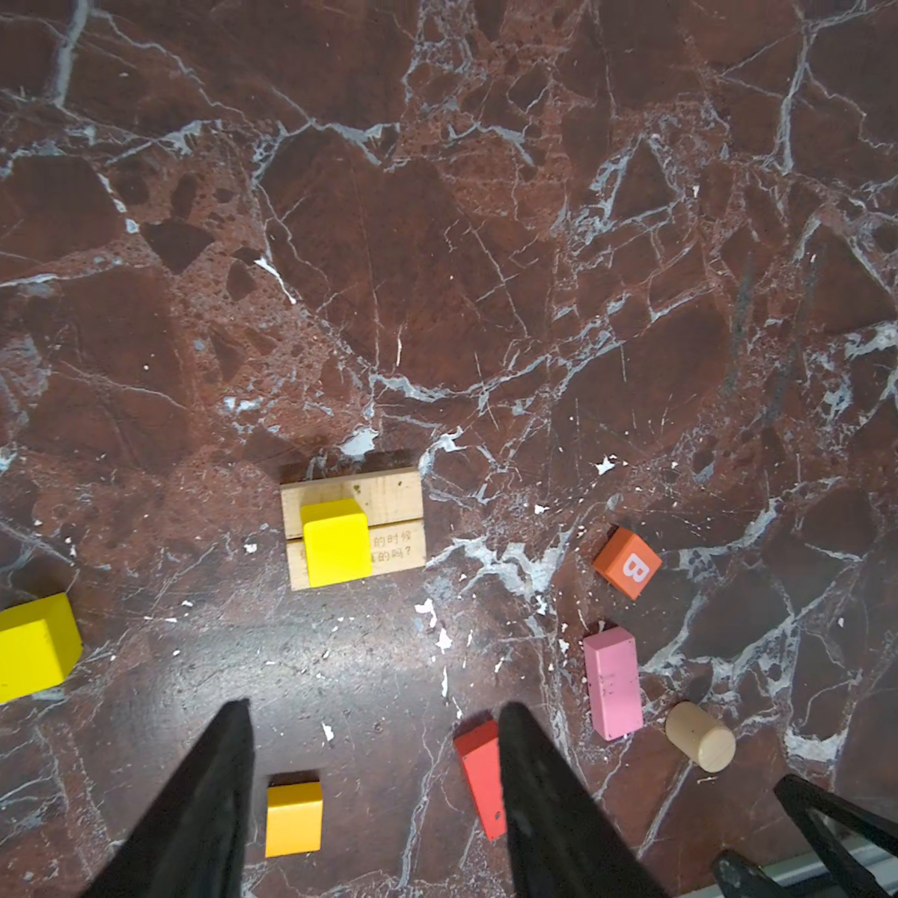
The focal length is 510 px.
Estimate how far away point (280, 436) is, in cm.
27.0
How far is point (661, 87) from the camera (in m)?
0.297
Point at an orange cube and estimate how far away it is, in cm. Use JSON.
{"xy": [626, 563], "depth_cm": 31.2}
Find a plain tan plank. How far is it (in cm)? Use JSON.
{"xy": [396, 540], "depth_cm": 27.6}
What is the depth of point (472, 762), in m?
0.303
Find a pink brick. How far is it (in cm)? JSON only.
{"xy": [611, 659], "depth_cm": 31.7}
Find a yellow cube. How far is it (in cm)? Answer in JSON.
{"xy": [28, 643], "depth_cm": 22.5}
